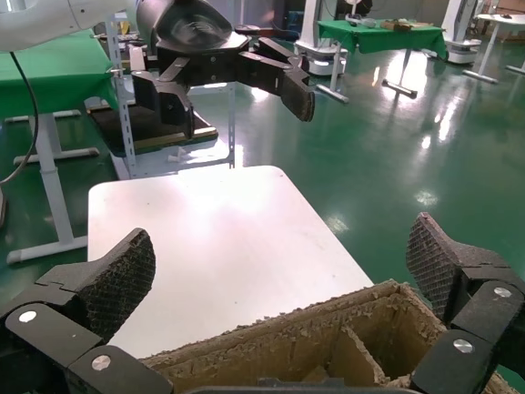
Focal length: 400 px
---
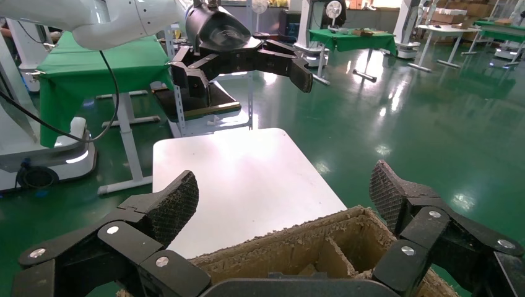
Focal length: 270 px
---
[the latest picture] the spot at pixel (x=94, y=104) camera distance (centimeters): 279
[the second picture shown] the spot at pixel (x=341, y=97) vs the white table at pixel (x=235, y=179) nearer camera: white table at pixel (x=235, y=179)
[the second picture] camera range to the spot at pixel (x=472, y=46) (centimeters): 530
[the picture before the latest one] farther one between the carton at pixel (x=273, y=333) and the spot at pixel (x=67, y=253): spot at pixel (x=67, y=253)
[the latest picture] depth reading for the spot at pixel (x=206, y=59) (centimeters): 28
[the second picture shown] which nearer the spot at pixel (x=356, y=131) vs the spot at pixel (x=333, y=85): spot at pixel (x=356, y=131)
